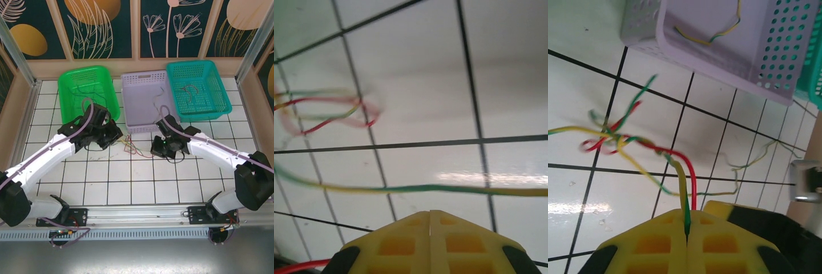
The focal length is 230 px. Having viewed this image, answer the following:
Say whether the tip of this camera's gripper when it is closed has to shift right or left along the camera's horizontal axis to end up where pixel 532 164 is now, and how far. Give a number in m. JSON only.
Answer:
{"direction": "right", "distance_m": 0.072}

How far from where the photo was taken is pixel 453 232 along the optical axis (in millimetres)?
70

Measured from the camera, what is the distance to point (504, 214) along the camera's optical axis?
0.164 meters

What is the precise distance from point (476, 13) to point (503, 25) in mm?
18

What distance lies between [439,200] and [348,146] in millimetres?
105

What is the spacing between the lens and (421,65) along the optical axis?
0.529 feet

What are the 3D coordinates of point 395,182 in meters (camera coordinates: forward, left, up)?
(0.212, 0.014, -0.042)

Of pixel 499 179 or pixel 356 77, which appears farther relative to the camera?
pixel 356 77

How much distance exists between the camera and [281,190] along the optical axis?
0.336 m

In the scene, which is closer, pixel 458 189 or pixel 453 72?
pixel 453 72

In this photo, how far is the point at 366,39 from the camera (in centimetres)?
17.8

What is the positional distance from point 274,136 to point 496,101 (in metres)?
0.277

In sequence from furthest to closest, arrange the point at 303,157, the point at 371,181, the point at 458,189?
1. the point at 303,157
2. the point at 371,181
3. the point at 458,189

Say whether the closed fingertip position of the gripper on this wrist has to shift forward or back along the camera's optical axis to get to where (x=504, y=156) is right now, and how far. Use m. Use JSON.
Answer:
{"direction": "forward", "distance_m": 0.058}

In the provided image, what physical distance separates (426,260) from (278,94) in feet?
0.876

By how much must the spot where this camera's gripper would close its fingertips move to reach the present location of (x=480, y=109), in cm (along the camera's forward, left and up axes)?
(5.7, -3.9, 5.4)

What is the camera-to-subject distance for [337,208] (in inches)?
10.88

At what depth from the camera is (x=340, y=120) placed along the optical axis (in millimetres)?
223

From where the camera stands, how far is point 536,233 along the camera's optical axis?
15.6 cm

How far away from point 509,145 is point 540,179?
0.030m

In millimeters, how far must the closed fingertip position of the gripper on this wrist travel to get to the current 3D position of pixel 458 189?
92

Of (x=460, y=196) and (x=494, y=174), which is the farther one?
(x=460, y=196)

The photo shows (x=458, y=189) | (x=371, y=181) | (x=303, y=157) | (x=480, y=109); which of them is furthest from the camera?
(x=303, y=157)

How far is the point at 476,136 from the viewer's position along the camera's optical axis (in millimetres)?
157

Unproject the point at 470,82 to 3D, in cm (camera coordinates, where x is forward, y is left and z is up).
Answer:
(14.7, -3.9, 3.6)

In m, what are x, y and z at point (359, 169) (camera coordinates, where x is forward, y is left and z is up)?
(0.232, 0.052, -0.033)

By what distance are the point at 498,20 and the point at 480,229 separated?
116 mm
